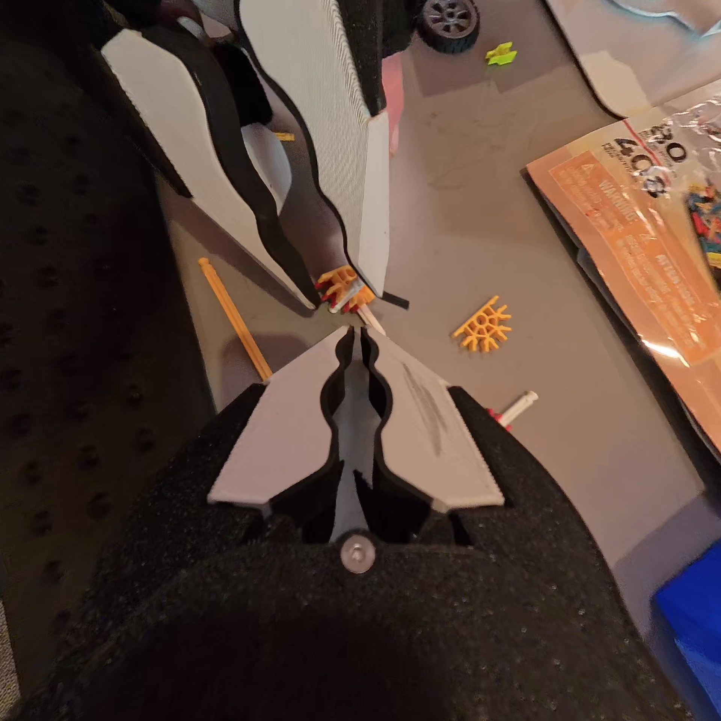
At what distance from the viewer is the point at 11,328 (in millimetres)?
139

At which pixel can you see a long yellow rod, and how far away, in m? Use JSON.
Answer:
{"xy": [234, 320], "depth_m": 0.166}

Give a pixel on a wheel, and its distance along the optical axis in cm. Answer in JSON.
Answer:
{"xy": [448, 24], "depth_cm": 20.8}

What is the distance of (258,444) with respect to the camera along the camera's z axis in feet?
0.249

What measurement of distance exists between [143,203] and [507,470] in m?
0.206

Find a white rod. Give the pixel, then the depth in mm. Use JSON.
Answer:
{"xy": [515, 408], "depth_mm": 175}

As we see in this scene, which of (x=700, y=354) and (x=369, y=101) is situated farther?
(x=700, y=354)

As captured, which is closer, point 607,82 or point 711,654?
point 711,654

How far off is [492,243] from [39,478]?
266 millimetres

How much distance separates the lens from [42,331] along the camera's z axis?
0.140 m

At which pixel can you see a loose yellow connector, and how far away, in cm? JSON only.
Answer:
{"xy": [483, 327], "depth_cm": 17.9}

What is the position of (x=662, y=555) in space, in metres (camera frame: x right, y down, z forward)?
(0.177, 0.114, 0.177)

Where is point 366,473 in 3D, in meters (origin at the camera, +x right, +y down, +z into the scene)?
(0.003, 0.062, 0.167)

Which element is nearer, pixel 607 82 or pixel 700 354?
pixel 700 354

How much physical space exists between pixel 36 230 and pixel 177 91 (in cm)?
11.7

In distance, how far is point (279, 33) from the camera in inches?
2.98

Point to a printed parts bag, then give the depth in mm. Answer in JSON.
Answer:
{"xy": [644, 234], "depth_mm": 186}

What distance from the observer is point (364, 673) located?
39mm

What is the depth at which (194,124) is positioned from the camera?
0.311ft

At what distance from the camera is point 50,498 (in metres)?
0.132

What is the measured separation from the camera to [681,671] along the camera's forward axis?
0.169 m

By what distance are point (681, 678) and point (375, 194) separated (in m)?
0.297

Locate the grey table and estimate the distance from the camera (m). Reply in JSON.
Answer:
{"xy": [487, 218], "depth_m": 0.197}
